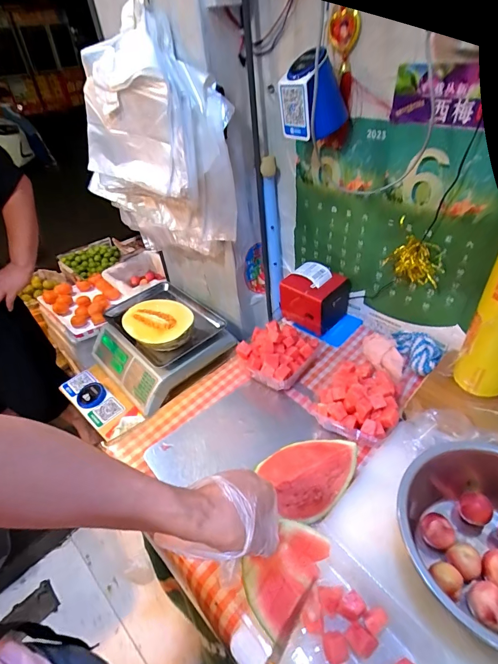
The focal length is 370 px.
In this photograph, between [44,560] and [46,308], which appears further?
[46,308]

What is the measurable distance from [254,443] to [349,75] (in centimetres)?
70.3

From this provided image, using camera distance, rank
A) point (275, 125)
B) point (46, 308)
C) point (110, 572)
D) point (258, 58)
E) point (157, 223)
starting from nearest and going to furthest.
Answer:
1. point (258, 58)
2. point (275, 125)
3. point (157, 223)
4. point (110, 572)
5. point (46, 308)

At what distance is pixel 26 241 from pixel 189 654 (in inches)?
51.84

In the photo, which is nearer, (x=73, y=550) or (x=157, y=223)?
(x=157, y=223)

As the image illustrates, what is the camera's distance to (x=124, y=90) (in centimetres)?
70.7

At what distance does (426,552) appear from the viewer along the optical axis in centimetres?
51.0

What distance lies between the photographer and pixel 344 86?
680mm

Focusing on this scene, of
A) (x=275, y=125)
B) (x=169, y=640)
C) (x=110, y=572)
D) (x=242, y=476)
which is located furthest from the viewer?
(x=110, y=572)

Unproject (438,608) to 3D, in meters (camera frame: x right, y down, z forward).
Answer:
(0.241, 0.352, 0.468)

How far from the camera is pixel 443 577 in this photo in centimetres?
45.5

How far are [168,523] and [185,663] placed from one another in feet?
3.476

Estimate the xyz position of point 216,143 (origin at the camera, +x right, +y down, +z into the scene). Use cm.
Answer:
(-6.5, -37.2, 72.5)

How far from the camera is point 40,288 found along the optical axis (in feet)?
6.803

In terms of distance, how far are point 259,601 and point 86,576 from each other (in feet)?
4.083

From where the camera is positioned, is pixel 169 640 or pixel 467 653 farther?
pixel 169 640

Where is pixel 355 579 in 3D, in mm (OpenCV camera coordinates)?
(142, 329, 488)

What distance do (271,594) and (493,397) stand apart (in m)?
0.527

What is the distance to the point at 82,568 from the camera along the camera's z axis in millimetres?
1347

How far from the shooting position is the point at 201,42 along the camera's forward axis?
685 mm

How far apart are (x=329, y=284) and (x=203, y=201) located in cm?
34.6

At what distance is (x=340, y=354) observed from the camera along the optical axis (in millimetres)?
855

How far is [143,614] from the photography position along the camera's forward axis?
1201 mm
